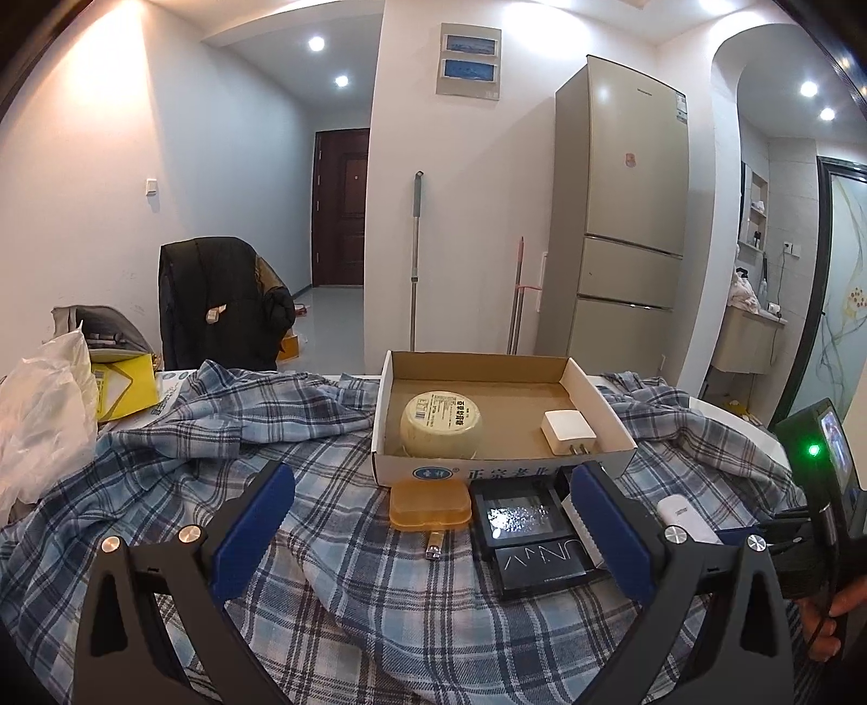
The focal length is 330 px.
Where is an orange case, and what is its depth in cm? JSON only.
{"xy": [429, 505], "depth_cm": 22.7}
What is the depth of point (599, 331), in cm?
127.5
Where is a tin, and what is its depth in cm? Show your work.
Location: (440, 423)
Endpoints: (400, 424), (482, 425)
Span in pixels = √((482 − 400)² + (425 − 424)²) = 82 px
True span ≈ 6.9 cm
Depth = focal length × true span ÷ span in pixels = 330 × 6.9 ÷ 82 = 27.8 cm
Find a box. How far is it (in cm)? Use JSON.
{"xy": [504, 472], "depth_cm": 25.8}
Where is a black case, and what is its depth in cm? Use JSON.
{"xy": [534, 534], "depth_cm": 20.5}
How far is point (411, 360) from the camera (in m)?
0.410
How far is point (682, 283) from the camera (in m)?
1.371
